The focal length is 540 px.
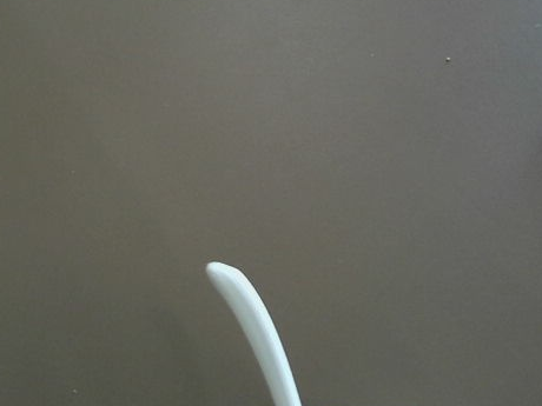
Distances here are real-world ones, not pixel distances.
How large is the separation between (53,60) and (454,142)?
0.896ft

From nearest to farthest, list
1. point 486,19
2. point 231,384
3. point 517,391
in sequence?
point 517,391, point 231,384, point 486,19

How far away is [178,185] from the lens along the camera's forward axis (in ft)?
1.040

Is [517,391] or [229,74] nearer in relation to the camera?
[517,391]

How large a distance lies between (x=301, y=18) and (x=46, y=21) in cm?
19.1

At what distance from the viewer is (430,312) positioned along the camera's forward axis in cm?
26.1

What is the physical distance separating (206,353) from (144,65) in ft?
0.634

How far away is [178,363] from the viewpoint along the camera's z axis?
278mm

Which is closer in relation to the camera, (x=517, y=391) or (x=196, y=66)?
(x=517, y=391)

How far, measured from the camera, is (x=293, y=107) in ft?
1.051

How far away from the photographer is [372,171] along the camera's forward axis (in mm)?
295

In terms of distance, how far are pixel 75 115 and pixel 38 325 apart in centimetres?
13.6

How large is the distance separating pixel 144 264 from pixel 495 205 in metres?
0.187

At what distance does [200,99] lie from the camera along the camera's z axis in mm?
337

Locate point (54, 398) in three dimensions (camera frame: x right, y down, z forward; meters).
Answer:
(-0.113, 0.102, 0.284)

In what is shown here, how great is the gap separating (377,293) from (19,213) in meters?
0.220

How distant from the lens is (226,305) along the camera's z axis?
28.3 centimetres

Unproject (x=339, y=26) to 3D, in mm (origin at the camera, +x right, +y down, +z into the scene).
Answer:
(43, -109, 336)

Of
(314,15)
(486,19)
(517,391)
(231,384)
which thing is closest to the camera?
(517,391)

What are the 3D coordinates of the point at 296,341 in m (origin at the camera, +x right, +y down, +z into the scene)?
(0.012, 0.068, 0.270)

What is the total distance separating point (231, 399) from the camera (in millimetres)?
266

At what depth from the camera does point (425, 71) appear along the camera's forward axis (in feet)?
1.020

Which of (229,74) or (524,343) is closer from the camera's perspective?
(524,343)
